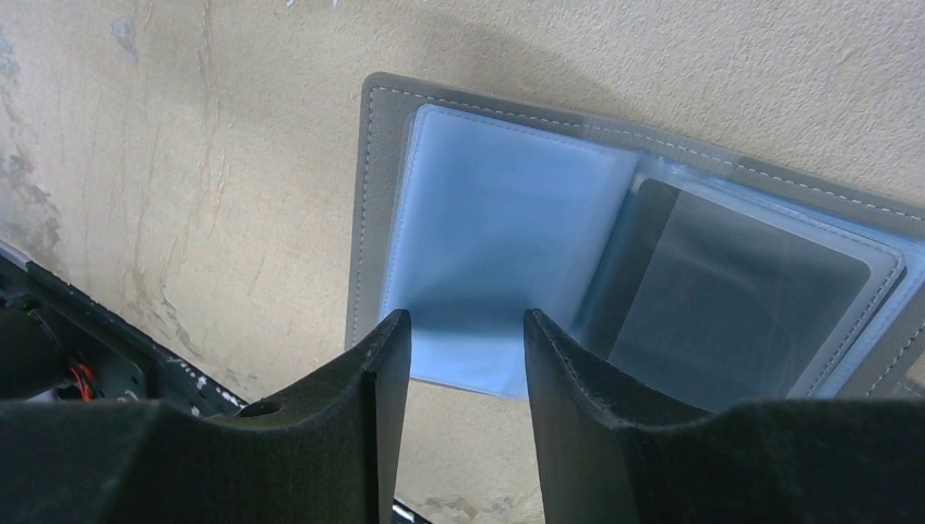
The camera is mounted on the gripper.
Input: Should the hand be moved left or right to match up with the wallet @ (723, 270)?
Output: Pretty sure it's right.
